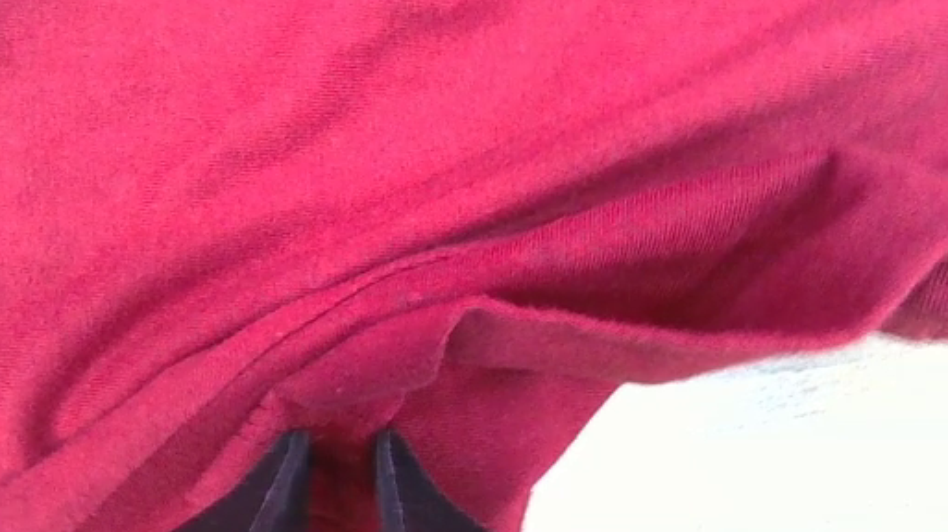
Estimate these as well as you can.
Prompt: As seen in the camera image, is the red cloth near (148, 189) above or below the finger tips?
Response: Above

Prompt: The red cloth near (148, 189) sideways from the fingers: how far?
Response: Left 1.5 inches

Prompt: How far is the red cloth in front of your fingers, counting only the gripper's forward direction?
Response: 1.5 inches

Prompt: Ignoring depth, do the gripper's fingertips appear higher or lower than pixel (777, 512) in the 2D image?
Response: Higher

